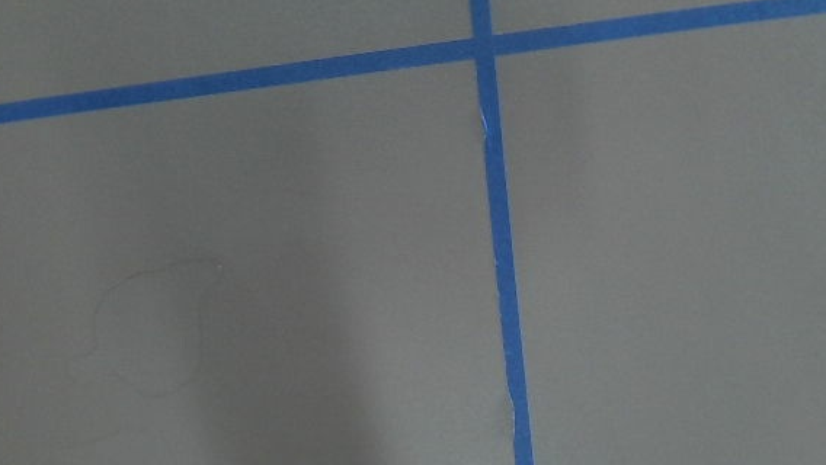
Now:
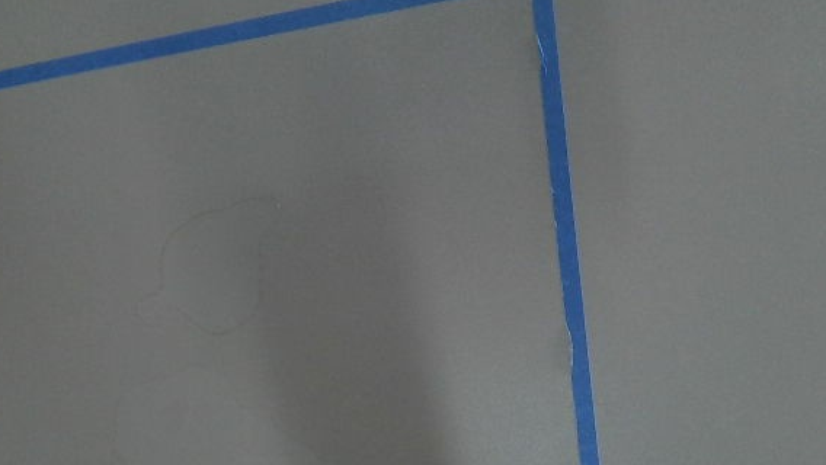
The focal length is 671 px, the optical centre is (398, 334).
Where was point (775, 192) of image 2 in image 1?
[708, 269]
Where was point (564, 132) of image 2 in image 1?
[508, 205]
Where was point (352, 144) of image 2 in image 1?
[295, 209]
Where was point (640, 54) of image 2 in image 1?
[582, 132]
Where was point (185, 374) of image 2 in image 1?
[118, 439]
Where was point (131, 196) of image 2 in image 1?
[61, 255]
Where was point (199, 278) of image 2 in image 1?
[134, 340]
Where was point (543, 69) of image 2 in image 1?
[487, 142]
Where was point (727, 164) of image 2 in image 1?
[663, 241]
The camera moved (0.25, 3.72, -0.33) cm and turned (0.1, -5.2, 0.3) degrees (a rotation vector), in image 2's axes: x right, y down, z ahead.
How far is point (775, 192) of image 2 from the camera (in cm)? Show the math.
In image 1: (708, 269)
Lens distortion: small
Corrected for the turn = (708, 269) rotated by (-0.1, 5.2, -0.3) degrees = (785, 265)
Shift in y = 265 - 192 = 73 px
Pixels from centre = 265 - 334 = -69 px
Depth = (focal length * move down - pixels from centre * move ahead) / shift = (671 * 3.72 - (-69) * (-0.33)) / 73 = (2496.12 - 22.77) / 73 = 2473.35 / 73 = 33.9 cm
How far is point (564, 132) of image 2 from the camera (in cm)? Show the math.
In image 1: (508, 205)
Lens distortion: small
Corrected for the turn = (508, 205) rotated by (-0.1, 5.2, -0.3) degrees = (571, 203)
Shift in y = 203 - 132 = 71 px
Pixels from centre = 203 - 334 = -131 px
Depth = (focal length * move down - pixels from centre * move ahead) / shift = (671 * 3.72 - (-131) * (-0.33)) / 71 = (2496.12 - 43.23) / 71 = 2452.89 / 71 = 34.5 cm
